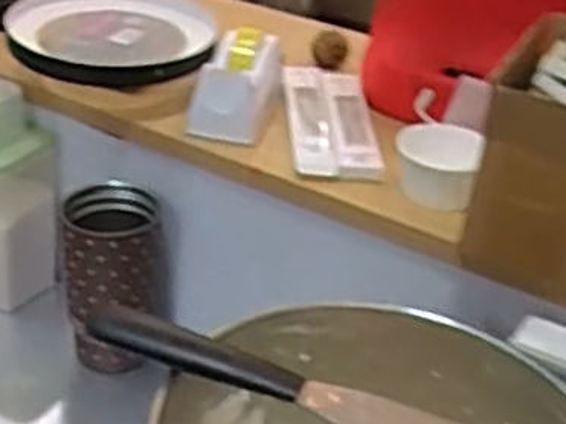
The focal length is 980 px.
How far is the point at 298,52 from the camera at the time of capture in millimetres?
887

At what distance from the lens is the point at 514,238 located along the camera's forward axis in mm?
641

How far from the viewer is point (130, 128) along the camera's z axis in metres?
0.803

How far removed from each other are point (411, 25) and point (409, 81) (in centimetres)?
4.5

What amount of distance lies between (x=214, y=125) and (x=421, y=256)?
18.9 centimetres

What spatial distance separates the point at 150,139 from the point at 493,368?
0.348m

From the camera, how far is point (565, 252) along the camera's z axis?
2.059ft

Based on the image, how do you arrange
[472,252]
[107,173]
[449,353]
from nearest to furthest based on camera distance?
[449,353] < [472,252] < [107,173]

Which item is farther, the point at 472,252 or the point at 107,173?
the point at 107,173

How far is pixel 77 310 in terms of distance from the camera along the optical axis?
80.3 centimetres

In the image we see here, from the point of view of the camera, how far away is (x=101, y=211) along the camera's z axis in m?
0.812

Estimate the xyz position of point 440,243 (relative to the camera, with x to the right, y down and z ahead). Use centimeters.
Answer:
(10.3, 2.1, 67.0)

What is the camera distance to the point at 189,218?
0.804 m

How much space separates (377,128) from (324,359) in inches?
11.32

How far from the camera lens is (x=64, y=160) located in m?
0.847

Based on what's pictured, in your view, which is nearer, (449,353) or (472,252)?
(449,353)

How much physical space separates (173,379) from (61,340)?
14.93 inches

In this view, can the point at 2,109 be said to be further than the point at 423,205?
Yes

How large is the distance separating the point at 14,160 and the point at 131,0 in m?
0.186

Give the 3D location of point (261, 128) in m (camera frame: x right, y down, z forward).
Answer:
(-0.018, -0.067, 0.794)

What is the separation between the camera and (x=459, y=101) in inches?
28.82

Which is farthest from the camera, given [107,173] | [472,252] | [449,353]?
[107,173]

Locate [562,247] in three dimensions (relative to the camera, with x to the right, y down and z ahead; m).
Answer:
(0.169, 0.022, 0.628)
